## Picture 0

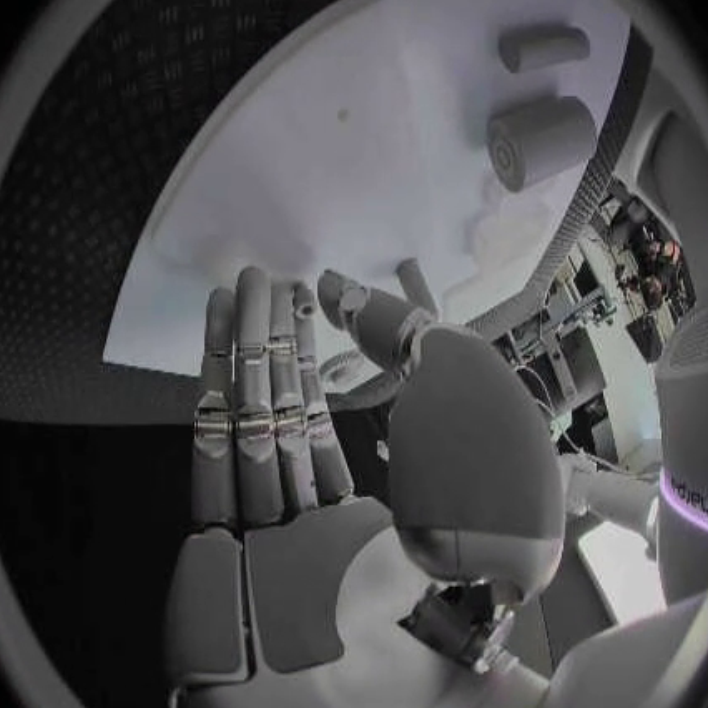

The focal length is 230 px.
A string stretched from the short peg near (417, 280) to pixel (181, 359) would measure 18 cm.
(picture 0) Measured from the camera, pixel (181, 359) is 15 cm away.
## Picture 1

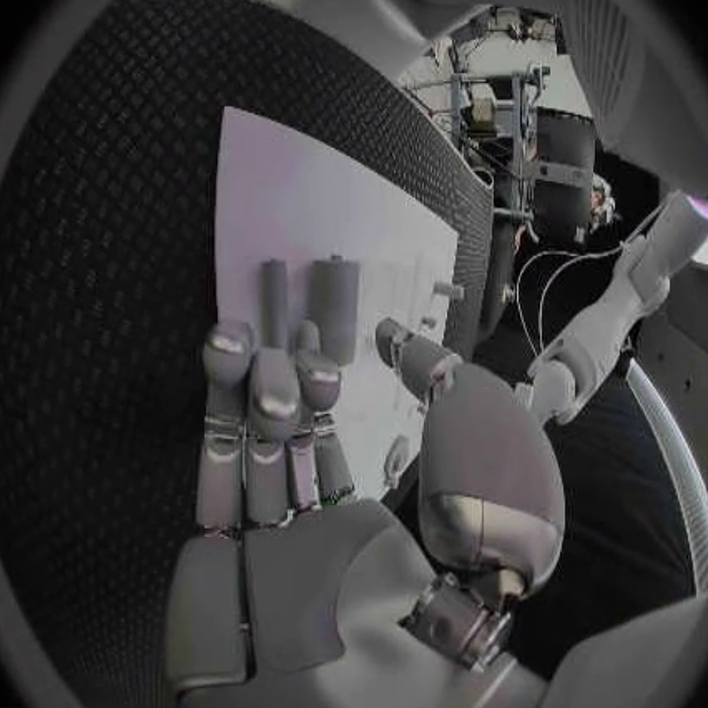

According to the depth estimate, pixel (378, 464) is 32 cm from the camera.
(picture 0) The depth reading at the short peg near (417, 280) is 14 cm.
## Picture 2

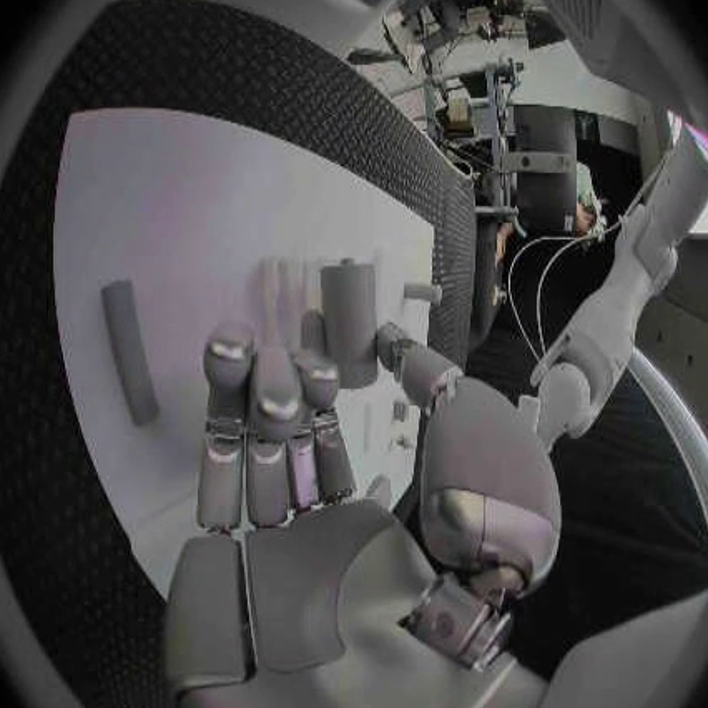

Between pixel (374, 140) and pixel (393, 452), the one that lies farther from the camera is pixel (393, 452).
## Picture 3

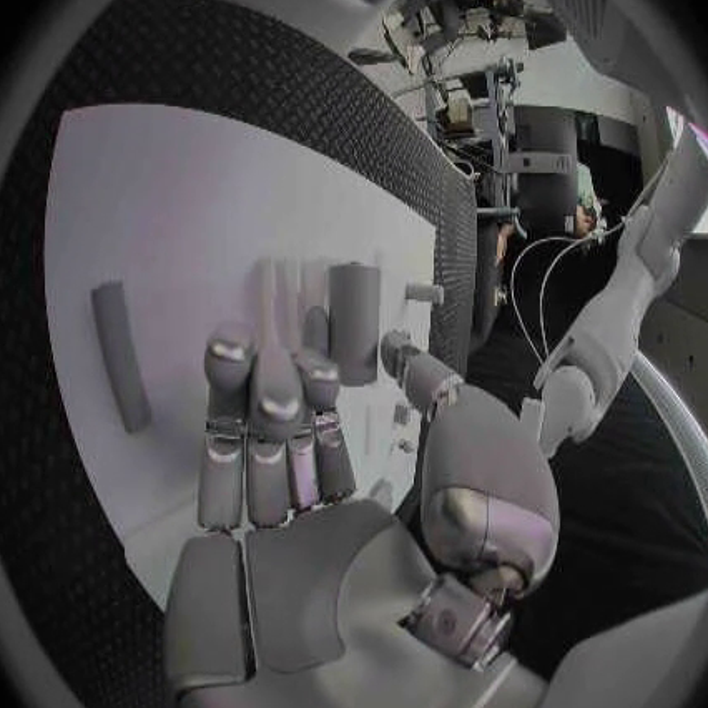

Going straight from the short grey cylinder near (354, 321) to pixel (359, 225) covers 9 cm.
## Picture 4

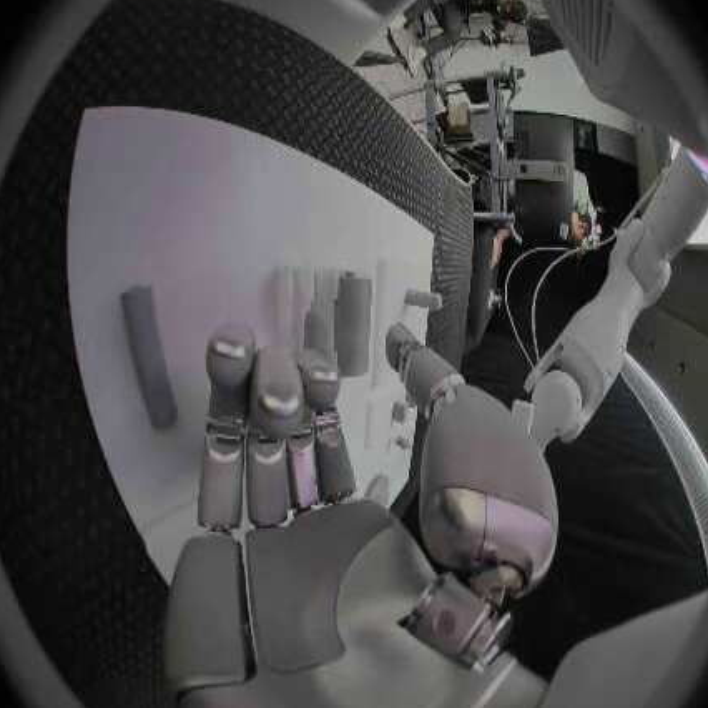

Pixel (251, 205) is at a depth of 11 cm.
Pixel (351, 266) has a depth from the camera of 19 cm.
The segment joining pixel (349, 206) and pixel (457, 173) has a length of 47 cm.
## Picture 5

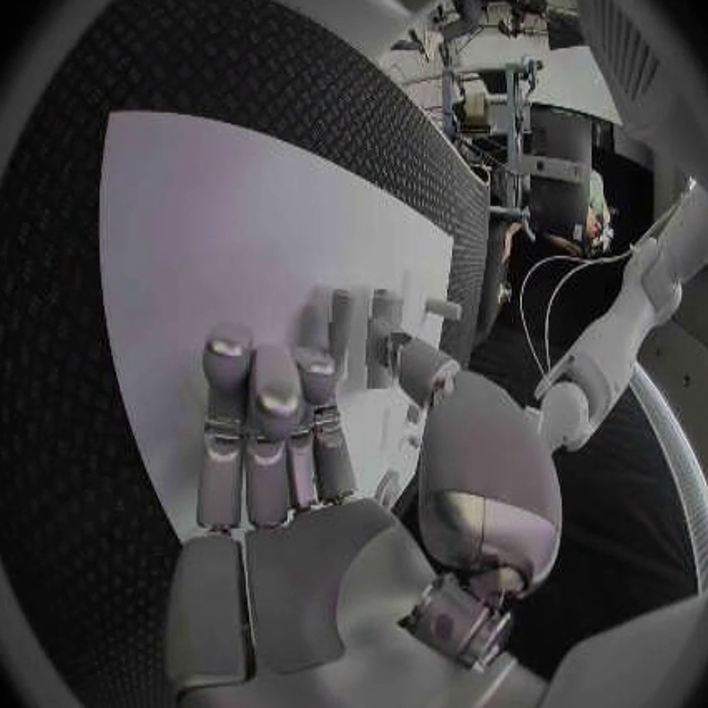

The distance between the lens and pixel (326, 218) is 13 cm.
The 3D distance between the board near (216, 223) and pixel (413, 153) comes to 21 cm.
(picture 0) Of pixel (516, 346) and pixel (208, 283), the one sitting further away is pixel (516, 346).
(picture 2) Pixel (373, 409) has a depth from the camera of 25 cm.
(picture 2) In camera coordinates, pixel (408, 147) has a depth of 24 cm.
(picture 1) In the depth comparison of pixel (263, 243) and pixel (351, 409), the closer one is pixel (263, 243).
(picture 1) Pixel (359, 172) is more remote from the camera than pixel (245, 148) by 7 cm.
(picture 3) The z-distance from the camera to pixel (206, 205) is 9 cm.
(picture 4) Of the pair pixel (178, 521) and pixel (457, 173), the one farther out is pixel (457, 173).
